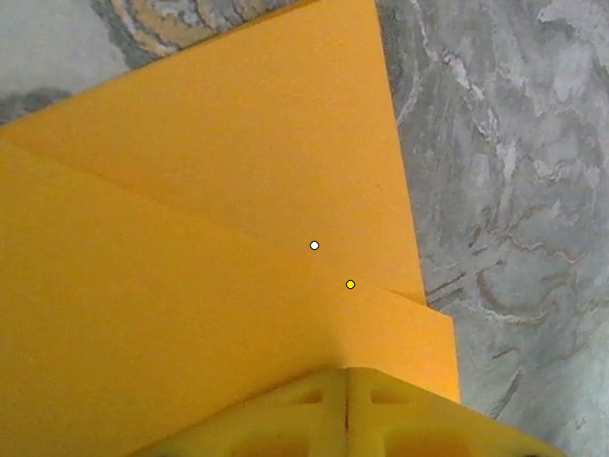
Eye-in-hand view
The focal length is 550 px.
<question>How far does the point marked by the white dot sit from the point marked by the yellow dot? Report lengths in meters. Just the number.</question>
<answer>0.011</answer>
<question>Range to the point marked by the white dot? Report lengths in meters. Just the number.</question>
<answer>0.082</answer>
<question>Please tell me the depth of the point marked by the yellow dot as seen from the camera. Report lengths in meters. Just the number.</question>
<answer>0.089</answer>
